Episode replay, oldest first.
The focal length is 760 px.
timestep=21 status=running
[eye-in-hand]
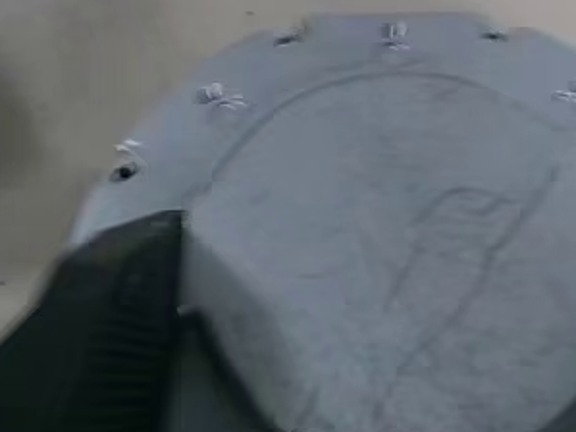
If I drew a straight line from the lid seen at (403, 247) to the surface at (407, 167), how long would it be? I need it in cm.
1.1 cm
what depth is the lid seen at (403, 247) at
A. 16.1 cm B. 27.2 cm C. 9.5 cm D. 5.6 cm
C
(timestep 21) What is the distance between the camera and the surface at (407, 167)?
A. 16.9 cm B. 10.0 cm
B
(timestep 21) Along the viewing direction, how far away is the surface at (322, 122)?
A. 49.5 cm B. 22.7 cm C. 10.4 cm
C
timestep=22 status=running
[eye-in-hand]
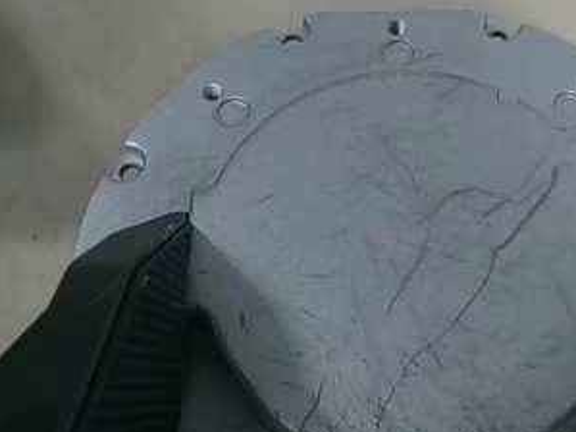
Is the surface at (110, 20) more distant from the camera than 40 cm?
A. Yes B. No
B
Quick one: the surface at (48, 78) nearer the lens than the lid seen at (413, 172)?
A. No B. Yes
A
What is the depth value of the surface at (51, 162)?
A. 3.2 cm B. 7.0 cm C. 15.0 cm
C
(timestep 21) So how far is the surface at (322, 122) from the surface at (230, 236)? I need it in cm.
2.0 cm
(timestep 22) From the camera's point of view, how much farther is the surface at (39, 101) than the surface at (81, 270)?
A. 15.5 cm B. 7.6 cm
B
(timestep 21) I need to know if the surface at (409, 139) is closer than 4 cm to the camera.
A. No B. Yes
A
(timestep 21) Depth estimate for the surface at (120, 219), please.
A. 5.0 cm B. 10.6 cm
B
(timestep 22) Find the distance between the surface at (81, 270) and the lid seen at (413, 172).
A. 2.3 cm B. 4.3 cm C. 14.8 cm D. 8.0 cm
B
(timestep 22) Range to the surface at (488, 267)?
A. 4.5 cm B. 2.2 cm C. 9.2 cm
C
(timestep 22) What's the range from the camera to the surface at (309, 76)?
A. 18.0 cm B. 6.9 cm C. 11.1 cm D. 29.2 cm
C
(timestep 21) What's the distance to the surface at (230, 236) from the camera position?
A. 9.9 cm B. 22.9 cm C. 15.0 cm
A
